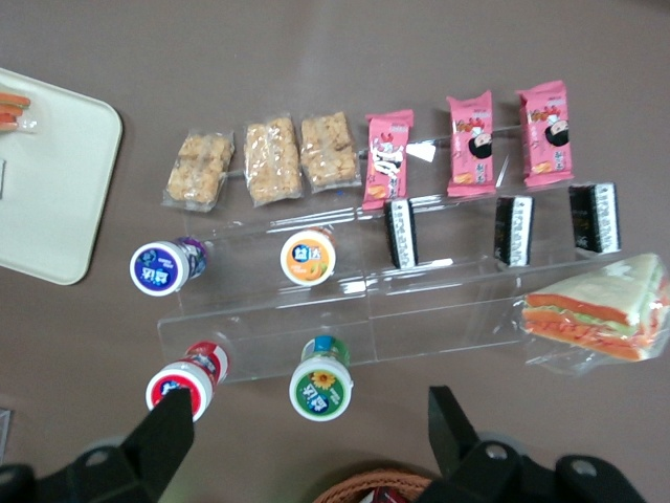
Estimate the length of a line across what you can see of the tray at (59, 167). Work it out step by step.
Real size ≈ 26.9 cm
Opposite edges: (18, 270), (63, 89)
Apparent size = √((63 - 18)² + (270 - 89)²) = 187 px
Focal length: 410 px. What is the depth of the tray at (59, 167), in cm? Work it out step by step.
Distance = focal length × real size / apparent size = 410 × 26.9 / 187 = 59.0 cm
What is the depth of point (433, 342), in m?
0.58
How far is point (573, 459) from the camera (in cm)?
9.2
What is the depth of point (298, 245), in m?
0.40
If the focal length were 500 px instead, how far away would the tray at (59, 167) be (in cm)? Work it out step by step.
Distance = focal length × real size / apparent size = 500 × 26.9 / 187 = 71.9 cm
